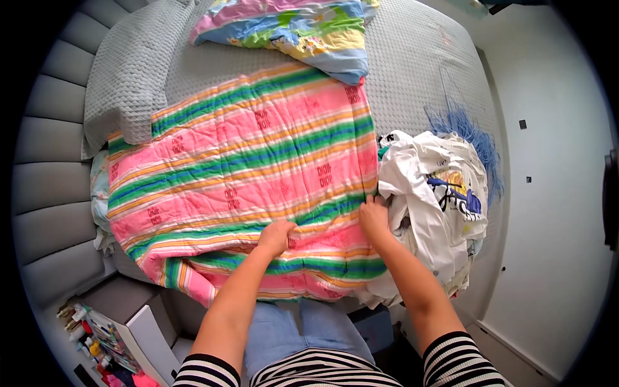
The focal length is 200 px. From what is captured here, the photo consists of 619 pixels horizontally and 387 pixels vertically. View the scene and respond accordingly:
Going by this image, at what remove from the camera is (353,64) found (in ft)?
1.623

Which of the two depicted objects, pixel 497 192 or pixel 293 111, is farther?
pixel 497 192

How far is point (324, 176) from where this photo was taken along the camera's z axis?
1.914 ft

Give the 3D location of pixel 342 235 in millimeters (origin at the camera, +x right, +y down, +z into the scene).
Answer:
(78, 106, 593)

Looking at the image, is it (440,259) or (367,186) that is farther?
(367,186)

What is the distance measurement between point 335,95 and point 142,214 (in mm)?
744

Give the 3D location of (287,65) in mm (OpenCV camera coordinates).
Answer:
(-95, -442, 537)

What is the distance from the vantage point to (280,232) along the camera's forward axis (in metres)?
0.499

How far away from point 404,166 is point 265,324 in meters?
0.587

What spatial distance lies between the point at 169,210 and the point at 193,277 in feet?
0.774

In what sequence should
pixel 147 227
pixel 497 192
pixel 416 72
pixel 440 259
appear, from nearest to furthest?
pixel 440 259
pixel 147 227
pixel 416 72
pixel 497 192

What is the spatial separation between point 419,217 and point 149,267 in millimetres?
826

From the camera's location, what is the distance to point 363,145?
0.576 meters

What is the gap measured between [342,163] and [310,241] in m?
0.257

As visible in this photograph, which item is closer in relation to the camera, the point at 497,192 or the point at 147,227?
the point at 147,227

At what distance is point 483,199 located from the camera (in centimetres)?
48.0

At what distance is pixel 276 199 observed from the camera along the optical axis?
1.909 ft

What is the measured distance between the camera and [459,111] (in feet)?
2.067

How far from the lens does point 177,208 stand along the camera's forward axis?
0.537 m

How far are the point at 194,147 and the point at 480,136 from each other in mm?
1105

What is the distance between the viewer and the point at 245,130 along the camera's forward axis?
0.544 meters

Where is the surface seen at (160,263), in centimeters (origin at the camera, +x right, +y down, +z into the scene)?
(-52.2, 21.0, 48.9)

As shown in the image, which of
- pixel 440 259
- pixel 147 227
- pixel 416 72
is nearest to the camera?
pixel 440 259
